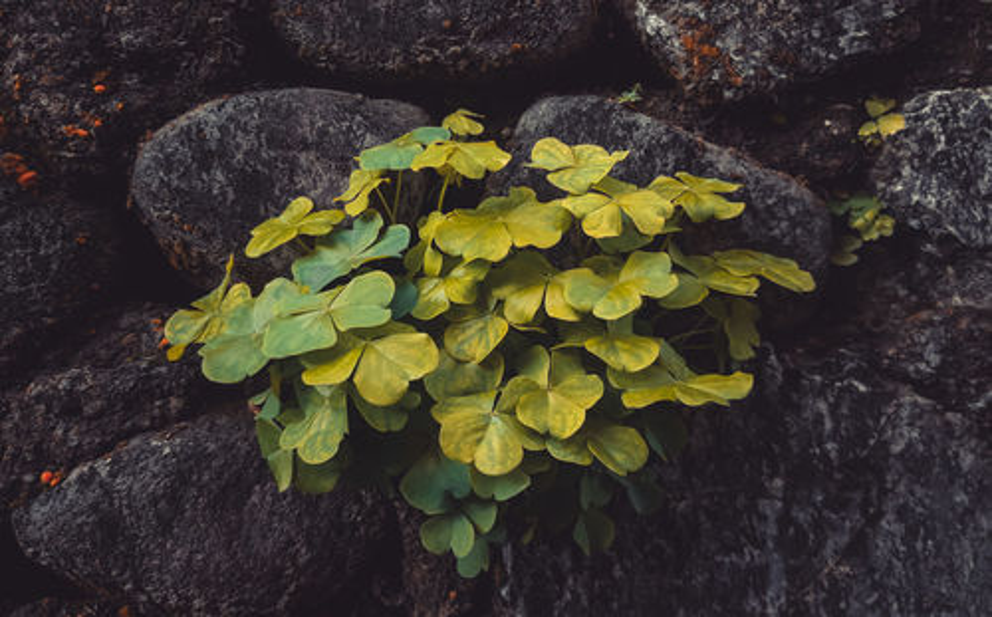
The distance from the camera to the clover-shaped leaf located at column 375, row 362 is 25.8 centimeters.
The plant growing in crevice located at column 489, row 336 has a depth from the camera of 27.8 centimeters.
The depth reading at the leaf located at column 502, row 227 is 28.6 centimeters.
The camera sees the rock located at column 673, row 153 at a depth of 34.0 centimeters.
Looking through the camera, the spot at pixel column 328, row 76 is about 38.9 centimeters away.
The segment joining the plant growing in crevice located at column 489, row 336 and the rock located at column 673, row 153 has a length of 12.2 centimeters.
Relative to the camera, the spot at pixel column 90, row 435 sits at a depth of 34.2 centimeters.
